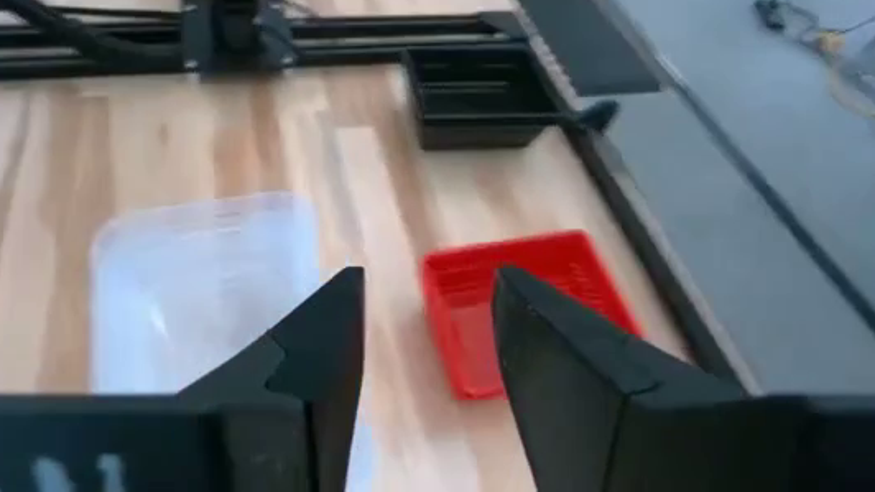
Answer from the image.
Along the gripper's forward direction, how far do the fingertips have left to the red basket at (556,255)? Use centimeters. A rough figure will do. 32
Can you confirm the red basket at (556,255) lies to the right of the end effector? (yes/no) yes
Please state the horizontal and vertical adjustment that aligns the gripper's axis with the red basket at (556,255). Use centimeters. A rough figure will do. 15 right and 15 down
